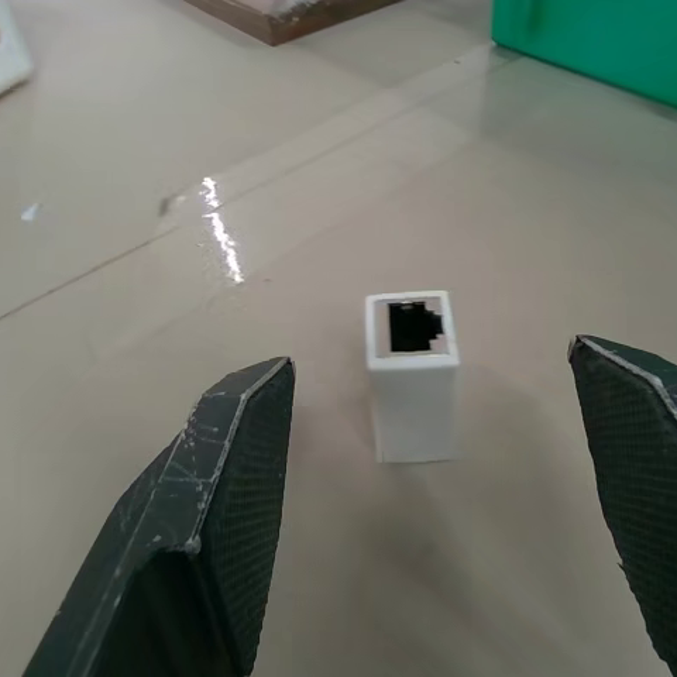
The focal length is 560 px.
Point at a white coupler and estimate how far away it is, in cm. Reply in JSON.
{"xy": [413, 373], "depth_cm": 10.1}
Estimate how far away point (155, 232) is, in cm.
18.4
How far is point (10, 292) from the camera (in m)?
0.167
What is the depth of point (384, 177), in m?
0.200
